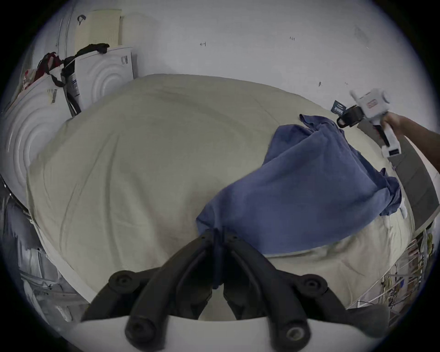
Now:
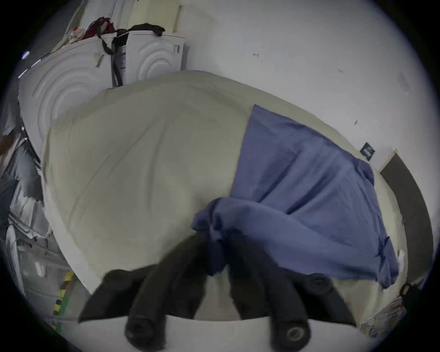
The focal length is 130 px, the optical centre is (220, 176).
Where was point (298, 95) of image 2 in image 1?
[254, 72]
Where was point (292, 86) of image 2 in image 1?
[246, 65]
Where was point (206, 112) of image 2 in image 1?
[152, 116]
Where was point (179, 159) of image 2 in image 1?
[128, 169]
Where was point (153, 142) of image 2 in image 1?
[106, 160]
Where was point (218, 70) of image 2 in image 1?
[170, 69]
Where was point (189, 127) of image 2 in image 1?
[136, 136]
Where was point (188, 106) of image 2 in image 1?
[135, 115]
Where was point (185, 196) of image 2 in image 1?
[135, 200]
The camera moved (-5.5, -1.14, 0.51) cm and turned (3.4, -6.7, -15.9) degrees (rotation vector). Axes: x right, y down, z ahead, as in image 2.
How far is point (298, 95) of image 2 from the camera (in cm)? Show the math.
In image 1: (254, 72)
Lens distortion: too large to triangulate
Estimated depth: about 76.6 cm
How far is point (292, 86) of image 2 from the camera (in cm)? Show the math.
In image 1: (246, 65)
Lens distortion: too large to triangulate
Estimated depth: about 74.4 cm
